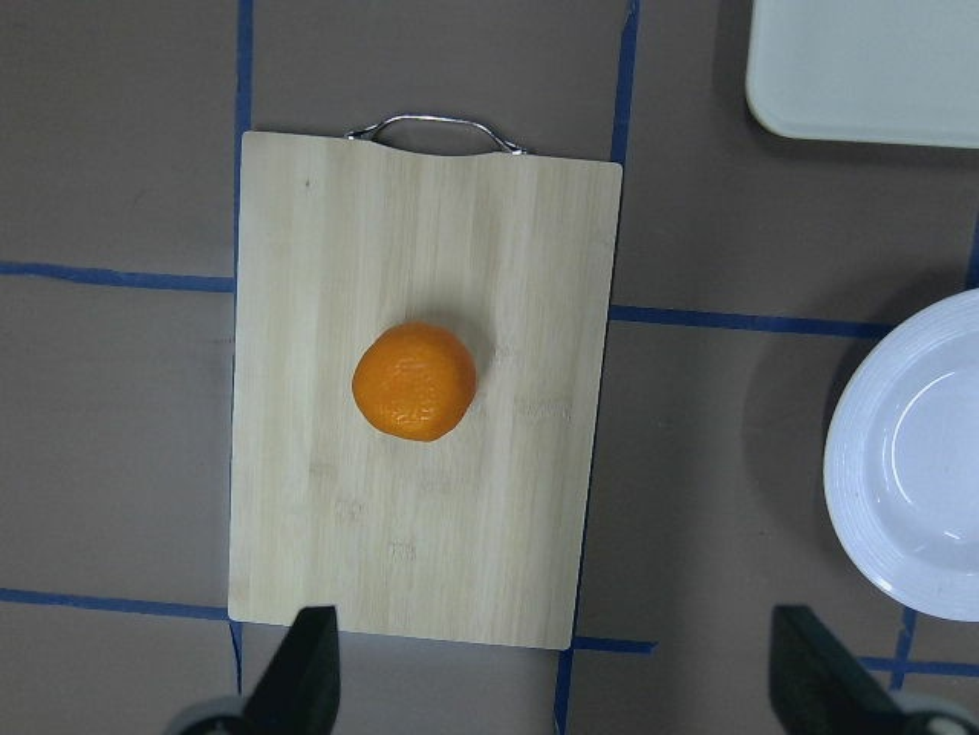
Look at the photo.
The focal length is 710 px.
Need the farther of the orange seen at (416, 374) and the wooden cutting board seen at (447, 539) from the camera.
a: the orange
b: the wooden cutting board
b: the wooden cutting board
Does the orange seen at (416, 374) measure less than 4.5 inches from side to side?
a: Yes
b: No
a: Yes
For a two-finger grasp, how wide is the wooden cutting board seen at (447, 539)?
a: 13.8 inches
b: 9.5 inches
b: 9.5 inches
